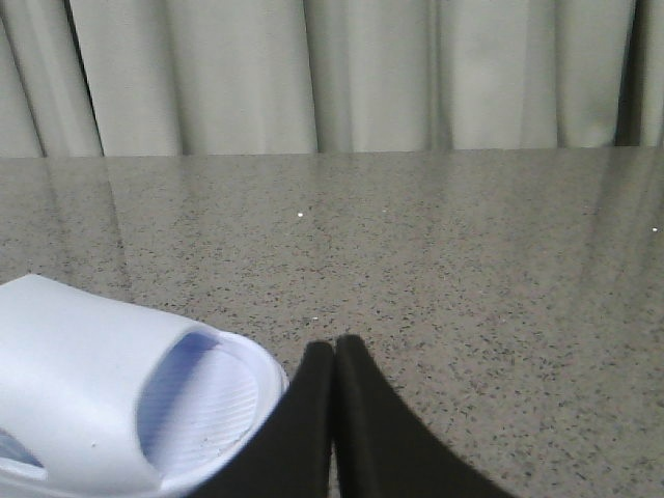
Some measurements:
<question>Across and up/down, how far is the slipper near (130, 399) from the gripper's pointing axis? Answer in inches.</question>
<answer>left by 2.8 inches and down by 1.7 inches</answer>
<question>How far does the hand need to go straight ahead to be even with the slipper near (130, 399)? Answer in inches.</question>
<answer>1.9 inches</answer>
